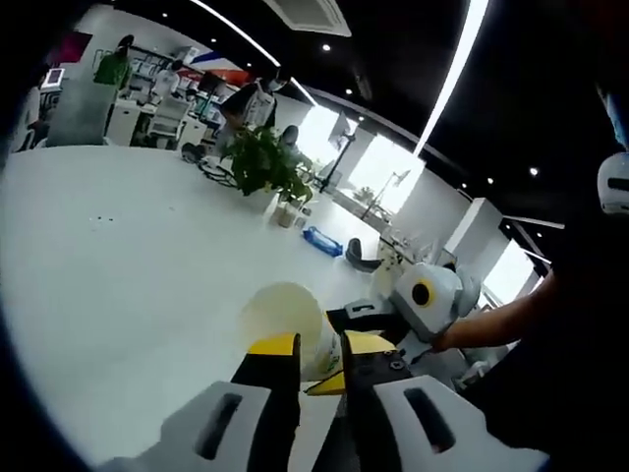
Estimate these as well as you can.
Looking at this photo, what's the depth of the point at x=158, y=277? approximately 292 mm
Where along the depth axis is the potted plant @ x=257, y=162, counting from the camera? approximately 656 mm
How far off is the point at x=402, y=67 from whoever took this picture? approximately 2259 mm
